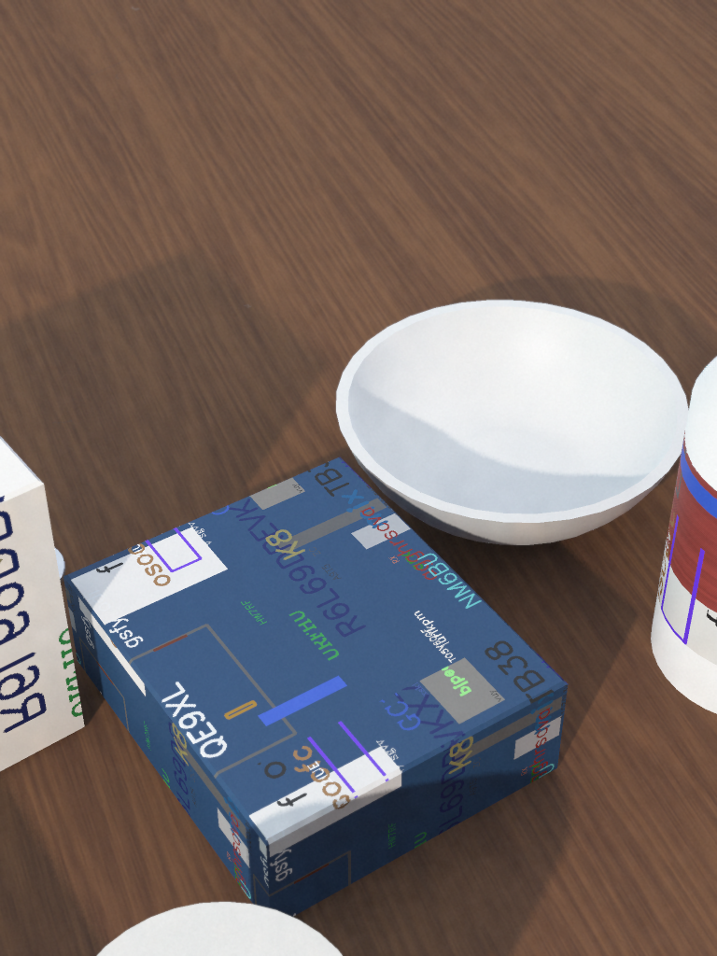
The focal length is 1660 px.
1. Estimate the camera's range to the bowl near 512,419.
I'd say 44.3 centimetres.
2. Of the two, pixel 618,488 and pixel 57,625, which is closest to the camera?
Pixel 57,625 is in front.
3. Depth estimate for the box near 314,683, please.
Roughly 34.0 centimetres.
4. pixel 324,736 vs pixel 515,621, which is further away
Pixel 515,621, it's more distant.
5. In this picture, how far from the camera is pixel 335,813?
Roughly 31.9 centimetres from the viewpoint.
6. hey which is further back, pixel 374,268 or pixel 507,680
Pixel 374,268, it's more distant.
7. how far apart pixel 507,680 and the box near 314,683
Best guess: 4.0 centimetres.
